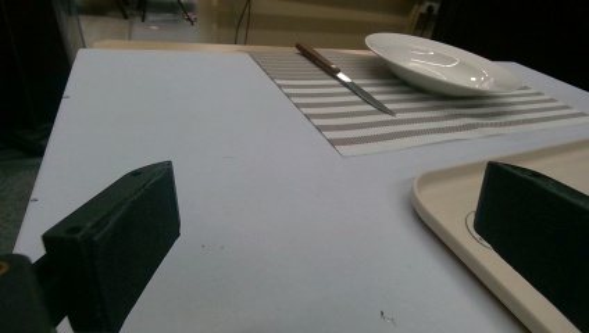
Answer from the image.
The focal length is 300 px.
- Tell me the distance from the viewpoint to the surface at (471, 293). Reply in plain English.
- From the viewpoint of this photo, the surface at (471, 293) is 16.0 centimetres away.
- Quick one: the surface at (56, 90) nearer the lens than the knife near (343, 77)? Reply YES or NO.
- NO
- For this image, determine the depth of the surface at (143, 128). Reply in plain English.
- Measured from the camera, the surface at (143, 128) is 22.8 centimetres away.
- Need the closer of the surface at (379, 81) and the surface at (274, 212) to the camera. Reply in plain English.
- Out of the surface at (379, 81) and the surface at (274, 212), closest to the camera is the surface at (274, 212).
